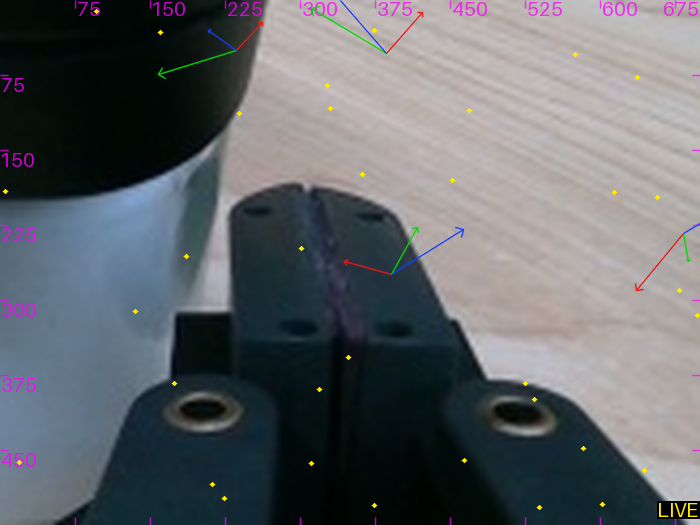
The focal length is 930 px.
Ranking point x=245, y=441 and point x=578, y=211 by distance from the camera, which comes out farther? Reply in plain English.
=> When point x=245, y=441 and point x=578, y=211 are compared by camera distance, the farther is point x=578, y=211.
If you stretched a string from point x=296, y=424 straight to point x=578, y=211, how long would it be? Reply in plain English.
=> The segment joining point x=296, y=424 and point x=578, y=211 has a length of 0.106 m.
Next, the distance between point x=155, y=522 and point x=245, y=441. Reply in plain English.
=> The real-world distance between point x=155, y=522 and point x=245, y=441 is approximately 0.011 m.
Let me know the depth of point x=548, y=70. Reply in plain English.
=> The picture puts point x=548, y=70 at a depth of 0.196 m.
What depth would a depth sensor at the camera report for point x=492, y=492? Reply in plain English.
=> Measured from the camera, point x=492, y=492 is 0.066 m away.
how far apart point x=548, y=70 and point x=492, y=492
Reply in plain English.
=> Point x=492, y=492 lies at a distance from point x=548, y=70 of about 0.145 m.
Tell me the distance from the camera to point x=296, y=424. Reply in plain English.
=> As far as I can tell, point x=296, y=424 is 0.080 m from the camera.
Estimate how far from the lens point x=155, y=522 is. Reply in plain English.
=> As far as I can tell, point x=155, y=522 is 0.060 m from the camera.
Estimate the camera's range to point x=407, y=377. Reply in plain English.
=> Looking through the camera, point x=407, y=377 is about 0.079 m away.
